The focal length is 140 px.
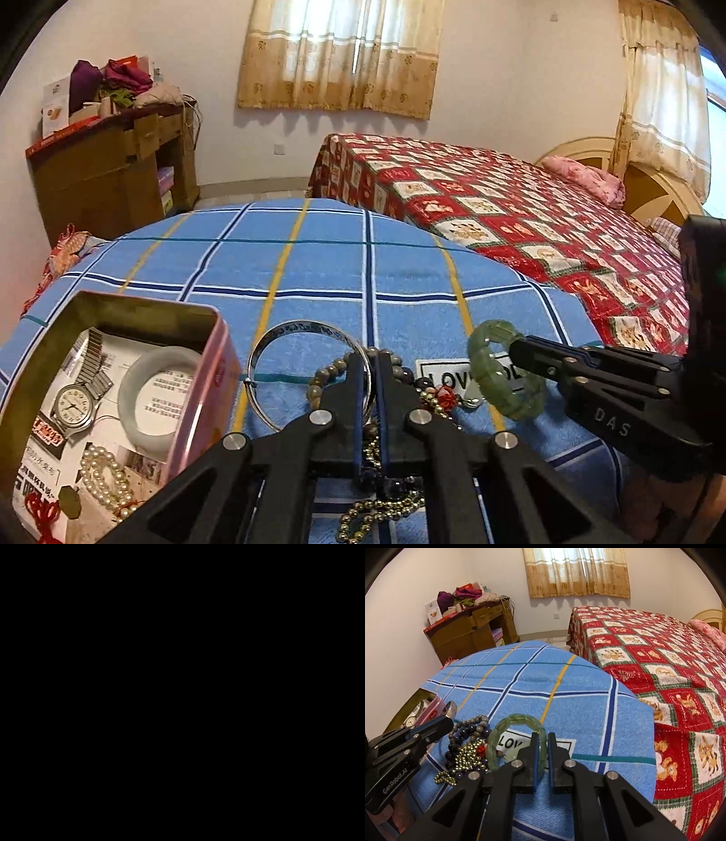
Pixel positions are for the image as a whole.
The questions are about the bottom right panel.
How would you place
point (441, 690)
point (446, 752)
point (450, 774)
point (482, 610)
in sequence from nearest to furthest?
1. point (450, 774)
2. point (446, 752)
3. point (441, 690)
4. point (482, 610)

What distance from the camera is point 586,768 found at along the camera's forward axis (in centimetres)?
7.1

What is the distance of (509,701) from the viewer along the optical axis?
199mm

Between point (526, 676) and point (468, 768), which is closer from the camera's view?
point (468, 768)

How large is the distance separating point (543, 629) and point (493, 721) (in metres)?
2.16

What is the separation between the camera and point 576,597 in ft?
5.02

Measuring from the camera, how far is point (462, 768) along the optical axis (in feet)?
0.41

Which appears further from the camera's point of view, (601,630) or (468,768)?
(601,630)

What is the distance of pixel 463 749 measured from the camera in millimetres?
136

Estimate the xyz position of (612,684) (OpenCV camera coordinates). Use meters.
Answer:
(0.093, -0.022, 0.162)

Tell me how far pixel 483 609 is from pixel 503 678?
120.0 centimetres

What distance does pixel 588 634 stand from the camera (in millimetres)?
420

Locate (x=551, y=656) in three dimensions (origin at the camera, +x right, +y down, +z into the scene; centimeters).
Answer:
(2.0, -9.0, 26.2)

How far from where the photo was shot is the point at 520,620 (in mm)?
1901

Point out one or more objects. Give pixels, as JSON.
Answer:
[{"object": "green jade bead bracelet", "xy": [512, 721]}]

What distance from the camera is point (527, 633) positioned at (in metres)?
2.05

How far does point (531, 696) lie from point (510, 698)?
32 mm

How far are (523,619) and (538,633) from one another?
337 millimetres
